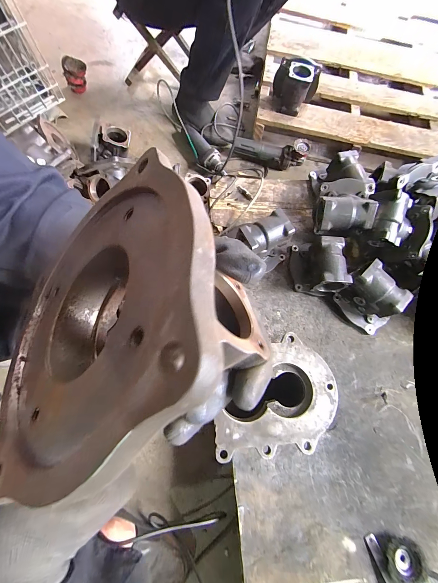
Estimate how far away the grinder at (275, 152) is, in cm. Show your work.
Edge pixels: (232, 152), (307, 155)
True size ≈ 28.1 cm
Apparent size = √((307 − 232)² + (155 − 152)²) = 75 px
Focal length ≈ 260 px
Depth = focal length × true size ÷ apparent size = 260 × 28.1 ÷ 75 = 97.4 cm
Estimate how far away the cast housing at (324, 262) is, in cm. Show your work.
Edge pixels: (289, 275), (351, 275)
True size ≈ 16.1 cm
Apparent size = 351 − 289 = 62 px
Depth = focal length × true size ÷ apparent size = 260 × 16.1 ÷ 62 = 67.5 cm
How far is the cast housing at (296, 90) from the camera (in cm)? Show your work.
Edge pixels: (296, 57), (296, 116)
True size ≈ 20.4 cm
Apparent size = 116 − 57 = 59 px
Depth = focal length × true size ÷ apparent size = 260 × 20.4 ÷ 59 = 89.9 cm
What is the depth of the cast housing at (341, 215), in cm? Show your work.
Edge pixels: (314, 214), (376, 214)
True size ≈ 16.3 cm
Apparent size = 376 − 314 = 62 px
Depth = focal length × true size ÷ apparent size = 260 × 16.3 ÷ 62 = 68.4 cm
